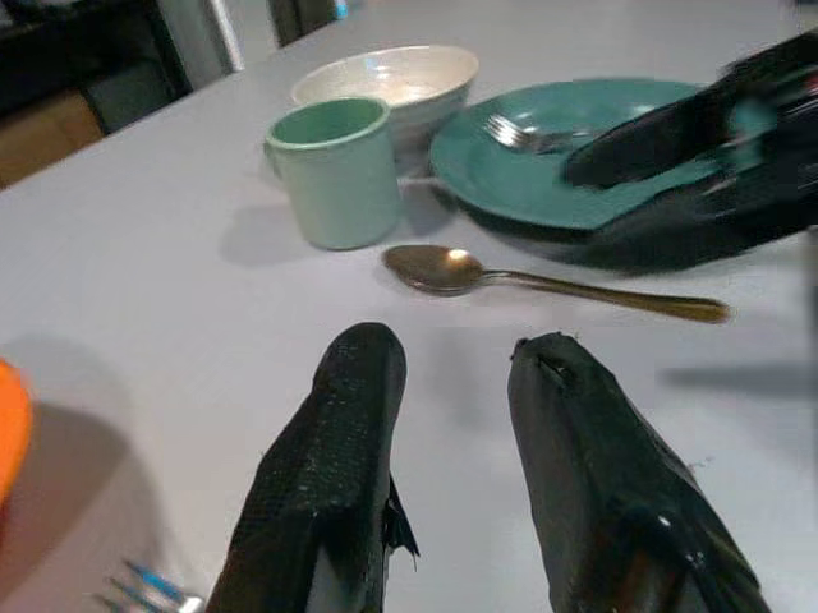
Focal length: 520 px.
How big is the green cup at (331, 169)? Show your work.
True size ≈ 10.5 cm
Endpoints: (323, 102), (342, 247)
Apparent size = √((342 − 323)² + (247 − 102)²) = 146 px
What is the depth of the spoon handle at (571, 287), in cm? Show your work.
True size ≈ 13.1 cm
Endpoints: (485, 273), (728, 314)
Apparent size = √((728 − 485)² + (314 − 273)²) = 246 px
Distance = focal length × true size / apparent size = 520 × 13.1 / 246 = 27.7 cm
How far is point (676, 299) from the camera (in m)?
0.279
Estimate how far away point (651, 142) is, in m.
0.255
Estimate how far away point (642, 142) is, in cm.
25.6
